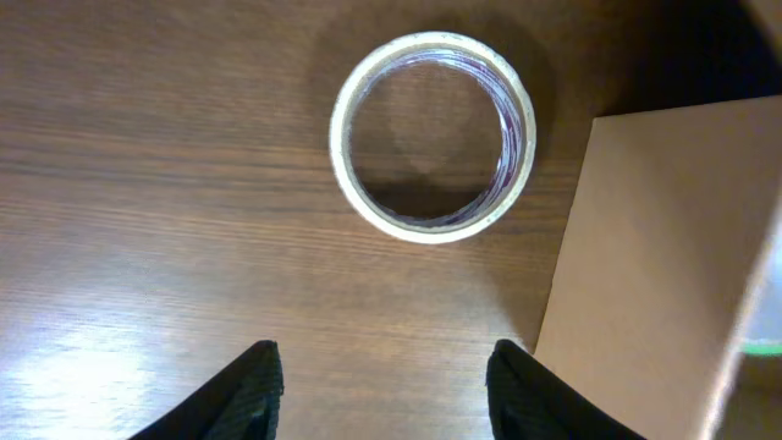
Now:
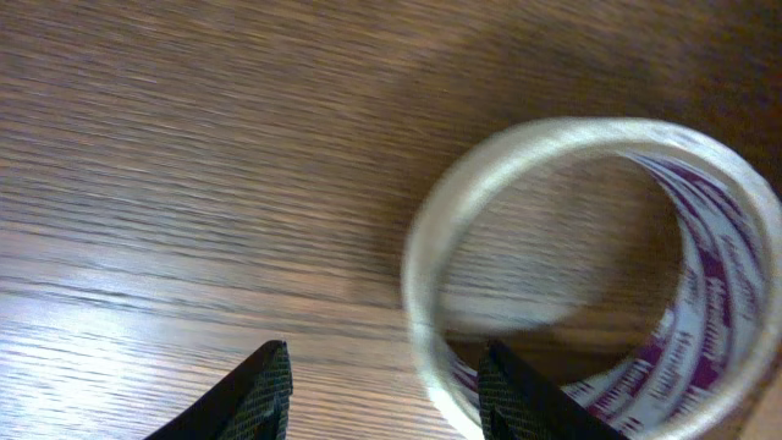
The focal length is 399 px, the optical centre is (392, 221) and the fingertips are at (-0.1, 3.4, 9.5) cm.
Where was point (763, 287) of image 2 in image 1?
[520, 119]
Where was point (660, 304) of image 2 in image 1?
[493, 155]
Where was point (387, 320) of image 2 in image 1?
[328, 178]
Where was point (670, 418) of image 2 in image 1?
[490, 205]
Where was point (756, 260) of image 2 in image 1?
[515, 106]
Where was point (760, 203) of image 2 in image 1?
[502, 69]
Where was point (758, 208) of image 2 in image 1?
[502, 72]
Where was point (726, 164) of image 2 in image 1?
[479, 50]
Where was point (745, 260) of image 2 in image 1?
[513, 108]
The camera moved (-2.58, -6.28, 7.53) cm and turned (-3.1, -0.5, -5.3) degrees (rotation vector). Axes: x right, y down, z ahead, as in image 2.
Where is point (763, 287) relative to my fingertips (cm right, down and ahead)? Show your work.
Same point in image 1: (520, 119)
Lens distortion: small
With the camera's turn undone = (520, 119) rotated by (3.1, 0.5, 5.3) degrees = (536, 108)
Disparity in x = 536 - 763 = -227 px
Pixels from centre = 536 - 392 = 144 px
Depth = (focal length * move right - pixels from centre * move ahead) / disparity = (399 * (-2.58) - 144 * 7.53) / (-227) = (-1029.42 - 1084.32) / (-227) = -2113.74 / (-227) = 9.3 cm
Right of the camera: about 8.8 cm
Down from the camera: about 1.6 cm
Offset = (right, down, depth) - fingertips = (8.8, 1.6, 9.3) - (-0.1, 3.4, 9.5) = (8.9, -1.8, -0.2) cm
Would the fingertips close on that exact spot? no
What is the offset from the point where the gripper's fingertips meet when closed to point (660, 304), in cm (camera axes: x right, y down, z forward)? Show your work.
Same point in image 1: (493, 155)
Lens distortion: small
With the camera's turn undone = (493, 155) rotated by (3.1, 0.5, 5.3) degrees = (504, 142)
Disparity in y = 142 - 304 = -162 px
Pixels from centre = 142 - 221 = -79 px
Depth = (focal length * move down - pixels from centre * move ahead) / disparity = (399 * (-6.28) - (-79) * 7.53) / (-162) = (-2505.72 - (-594.87)) / (-162) = -1910.85 / (-162) = 11.8 cm
Right of the camera = (x - centre x) * depth / focal length = (660 - 392) * 11.8 / 399 = 7.9 cm
Down from the camera = (y - centre y) * depth / focal length = (304 - 221) * 11.8 / 399 = 2.5 cm
Offset = (right, down, depth) - fingertips = (7.9, 2.5, 11.8) - (-0.1, 3.4, 9.5) = (8.0, -0.9, 2.3) cm
Would the fingertips close on that exact spot? no
